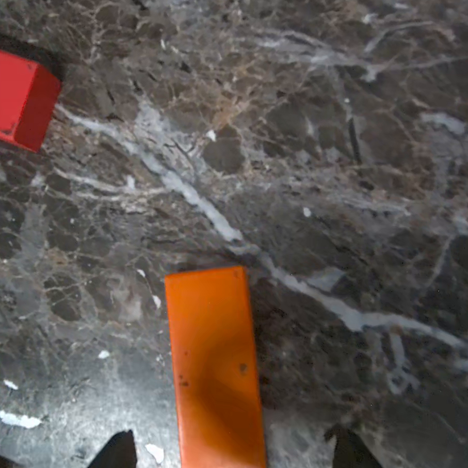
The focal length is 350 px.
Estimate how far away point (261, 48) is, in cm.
13.5
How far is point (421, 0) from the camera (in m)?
0.129
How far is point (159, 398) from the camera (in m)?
0.136
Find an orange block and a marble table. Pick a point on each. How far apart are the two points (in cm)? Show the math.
Orange block: at (217, 351), depth ≈ 12.0 cm
Marble table: at (433, 200), depth ≈ 12.7 cm
Gap across the image ≈ 9.3 cm
Depth gap = 12.7 − 12.0 = 0.7 cm
Straight-line distance = √(gap across the image² + depth gap²) = √(9.3² + 0.7²) = 9.3 cm
